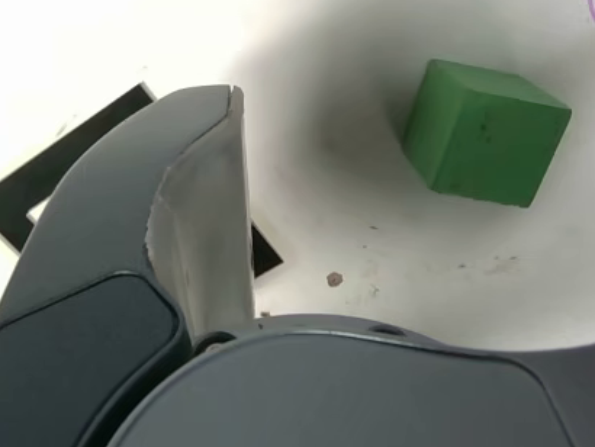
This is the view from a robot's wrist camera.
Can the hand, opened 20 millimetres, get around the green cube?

no

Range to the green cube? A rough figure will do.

196 millimetres

